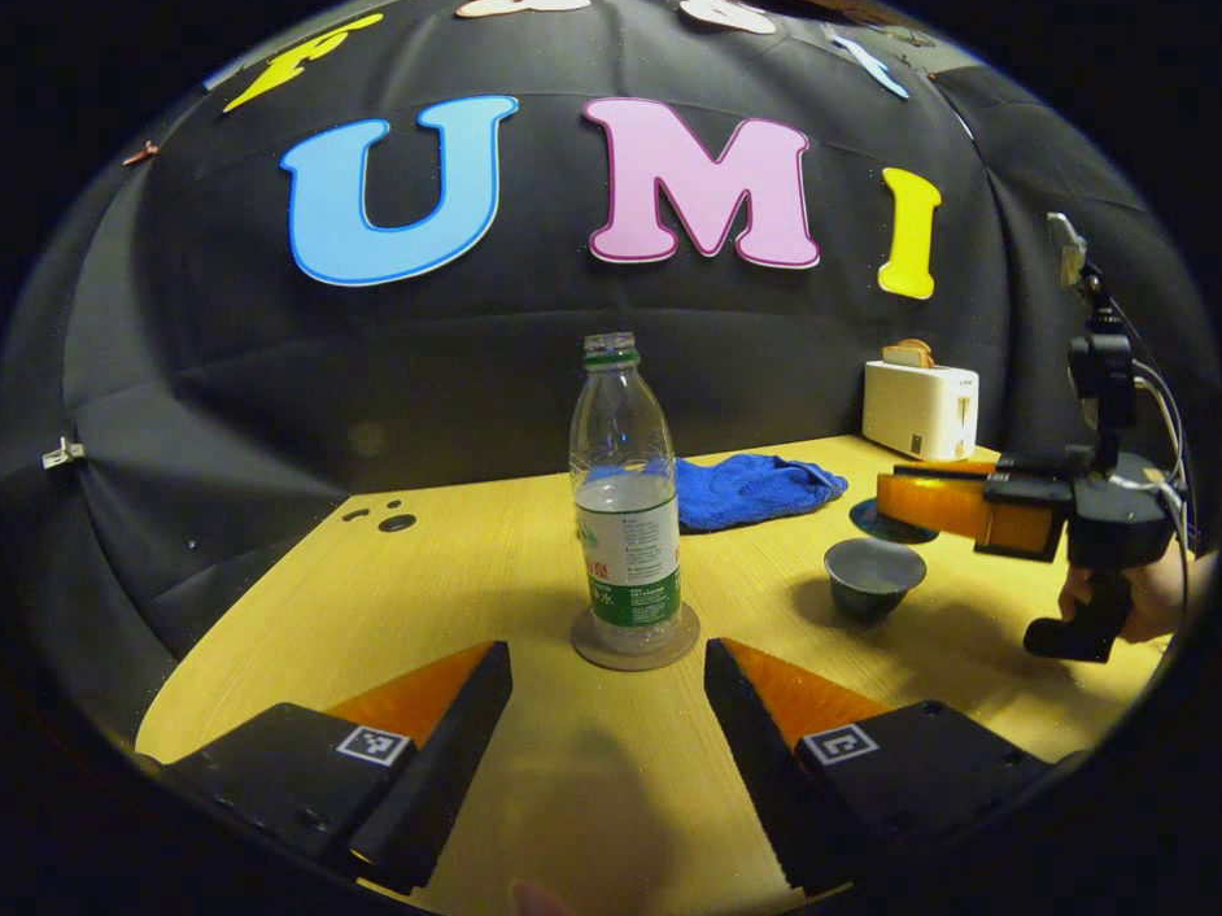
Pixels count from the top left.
Prompt: Width across the bottle, please.
1: 7.8 cm
2: 5.2 cm
Response: 2

Prompt: Between the bottle and the blue towel, what's closest to the camera?
1: the bottle
2: the blue towel
Response: 1

Prompt: Let me know the depth of the coaster at (623, 662).
1: 24.2 cm
2: 14.1 cm
Response: 1

